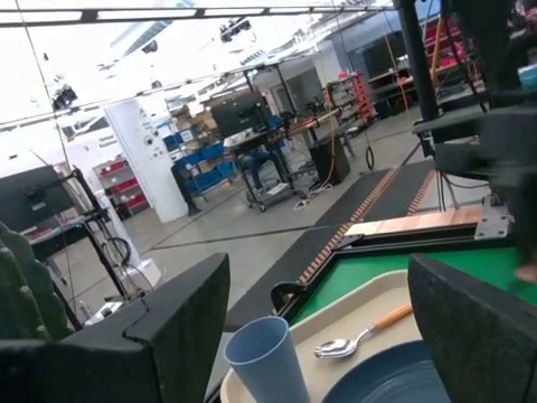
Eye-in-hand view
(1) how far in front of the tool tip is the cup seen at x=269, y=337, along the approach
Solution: 31.9 cm.
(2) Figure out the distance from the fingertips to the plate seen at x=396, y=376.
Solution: 42.8 cm.
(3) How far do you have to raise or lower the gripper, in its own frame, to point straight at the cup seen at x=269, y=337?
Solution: 29.4 cm down.
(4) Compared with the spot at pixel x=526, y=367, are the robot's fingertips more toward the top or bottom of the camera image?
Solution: Top.
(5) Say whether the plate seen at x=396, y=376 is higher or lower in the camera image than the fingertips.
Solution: Lower.
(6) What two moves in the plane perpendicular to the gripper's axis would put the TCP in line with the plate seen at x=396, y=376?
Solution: 13.1 cm right, then 31.0 cm down.
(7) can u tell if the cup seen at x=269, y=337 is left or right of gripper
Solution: Left.
